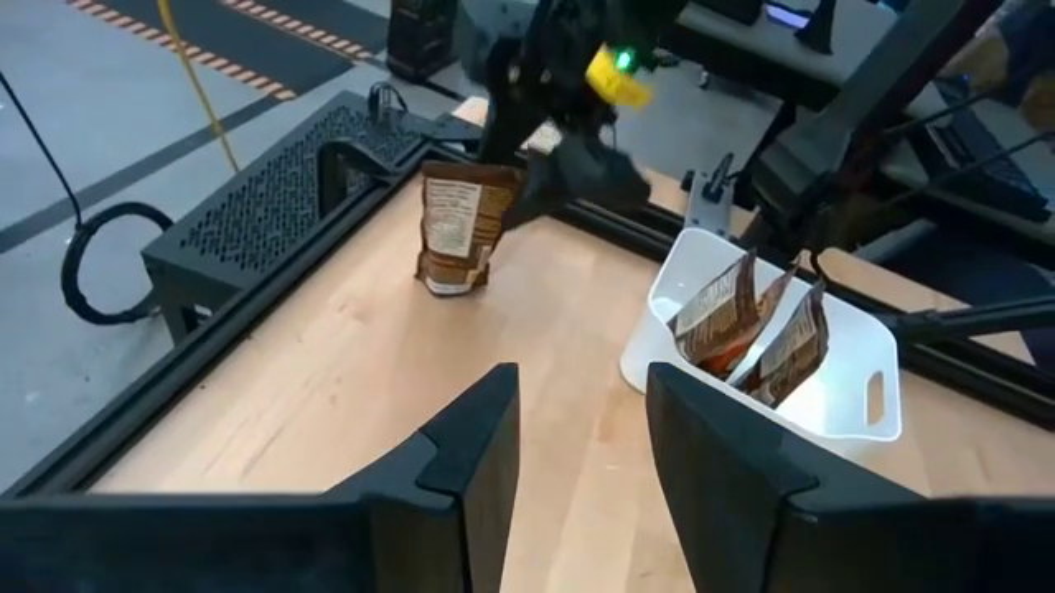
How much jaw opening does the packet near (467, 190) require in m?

0.06 meters

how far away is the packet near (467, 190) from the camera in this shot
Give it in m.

0.39 meters

